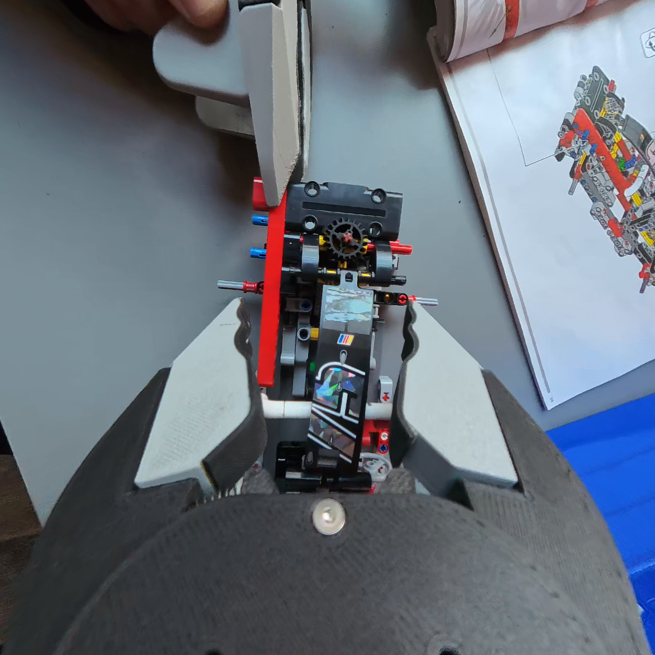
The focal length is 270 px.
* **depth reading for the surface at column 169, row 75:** 0.113 meters
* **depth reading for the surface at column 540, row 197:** 0.189 meters
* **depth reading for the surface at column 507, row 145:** 0.182 meters
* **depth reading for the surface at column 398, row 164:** 0.181 meters
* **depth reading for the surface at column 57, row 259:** 0.163 meters
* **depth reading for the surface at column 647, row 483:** 0.142 meters
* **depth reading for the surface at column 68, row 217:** 0.162 meters
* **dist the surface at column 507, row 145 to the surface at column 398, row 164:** 0.074 meters
